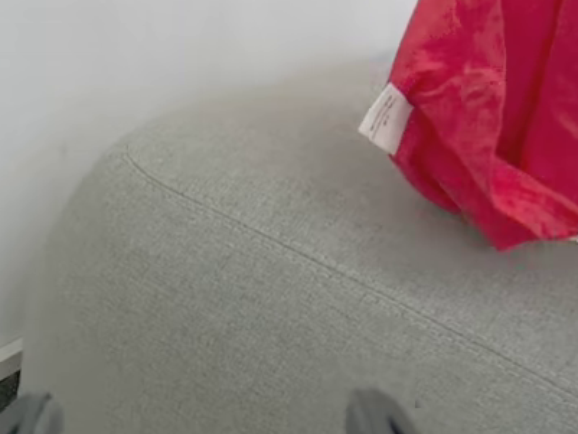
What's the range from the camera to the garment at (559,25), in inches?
Somewhere near 14.3 in.
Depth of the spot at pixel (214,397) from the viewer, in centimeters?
Close to 38.2 cm.
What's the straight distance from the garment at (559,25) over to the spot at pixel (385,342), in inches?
Around 6.5 in.
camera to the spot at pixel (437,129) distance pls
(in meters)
Approximately 0.366 m.
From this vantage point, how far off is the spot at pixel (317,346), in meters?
Maybe 0.360 m.
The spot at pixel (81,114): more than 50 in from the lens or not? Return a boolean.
false
